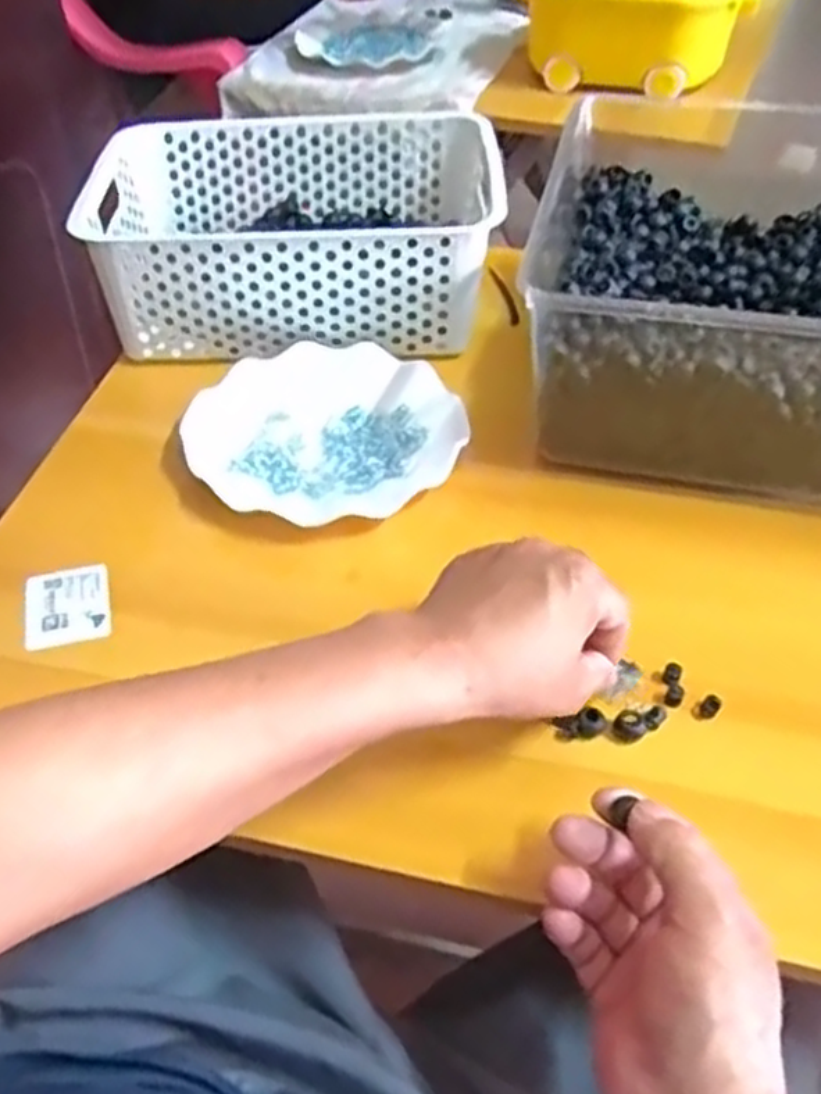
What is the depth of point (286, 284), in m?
0.719
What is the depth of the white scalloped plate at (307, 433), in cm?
67.3
